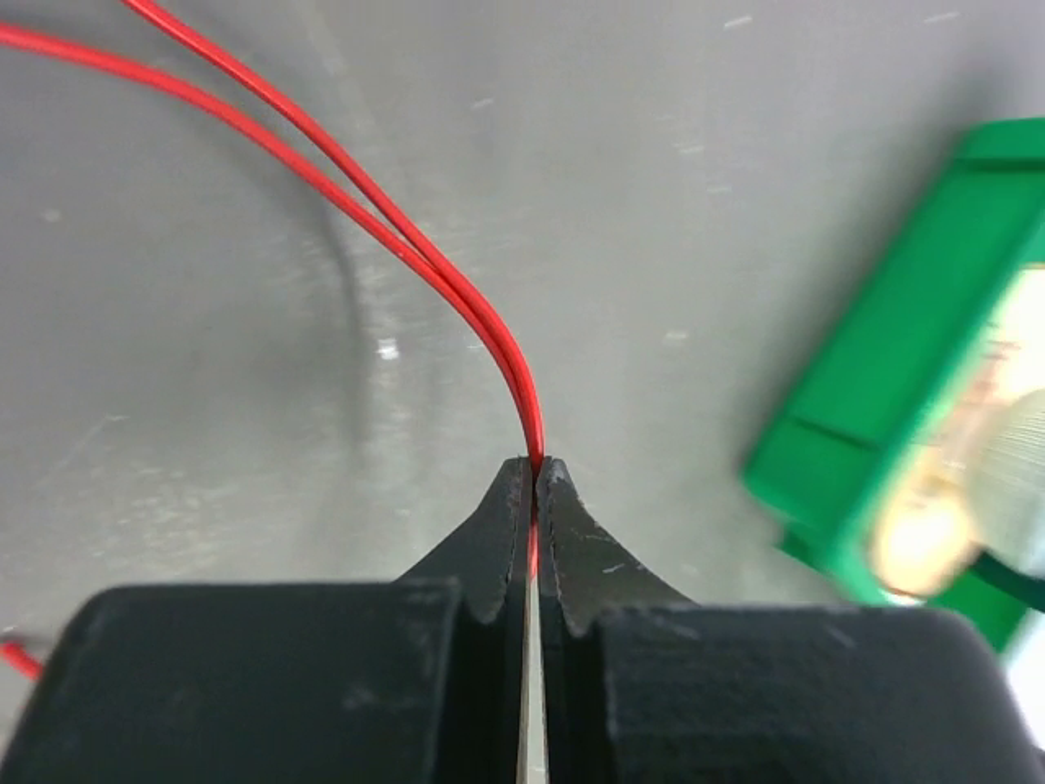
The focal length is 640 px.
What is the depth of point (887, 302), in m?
0.286
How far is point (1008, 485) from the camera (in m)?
0.314
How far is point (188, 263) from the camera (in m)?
0.141
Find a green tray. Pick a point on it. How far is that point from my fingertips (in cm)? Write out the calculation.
Where the fingertips would meet: pixel (535, 475), depth: about 14.9 cm
Green tray: pixel (825, 458), depth: about 26.1 cm
Ahead = object depth - fingertip depth = 26.1 - 14.9 = 11.2 cm
Right of the fingertips: about 12.0 cm
Down from the fingertips: about 0.8 cm
Distance = sqrt(ahead^2 + right^2 + down^2) = sqrt(11.2^2 + 12.0^2 + 0.8^2) = 16.4 cm
